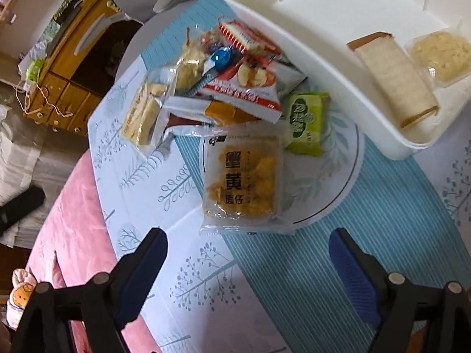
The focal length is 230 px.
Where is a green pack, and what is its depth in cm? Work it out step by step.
Position in the image: (305, 122)
Opposite edges: (288, 120), (326, 125)
Apparent span = sqrt((326 - 288)^2 + (125 - 120)^2) = 38 px
Physical span: about 4.2 cm
Distance = focal length * physical span / apparent span = 230 * 4.2 / 38 = 25.4 cm
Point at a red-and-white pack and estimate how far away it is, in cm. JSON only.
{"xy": [247, 88], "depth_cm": 21.9}
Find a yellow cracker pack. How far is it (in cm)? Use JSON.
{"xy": [243, 182], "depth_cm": 22.5}
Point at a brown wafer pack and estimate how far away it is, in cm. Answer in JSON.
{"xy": [392, 77], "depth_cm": 20.7}
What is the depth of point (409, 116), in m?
0.19
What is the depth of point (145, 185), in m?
0.34
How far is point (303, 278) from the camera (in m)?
0.22
